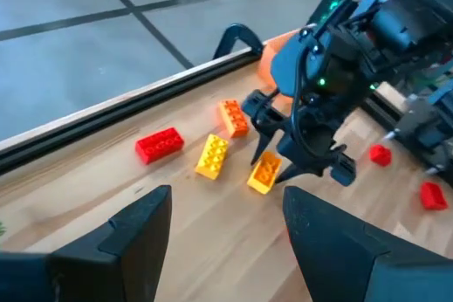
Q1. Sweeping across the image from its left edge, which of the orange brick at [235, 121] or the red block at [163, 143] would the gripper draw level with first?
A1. the red block

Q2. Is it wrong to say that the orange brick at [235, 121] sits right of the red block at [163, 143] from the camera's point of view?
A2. no

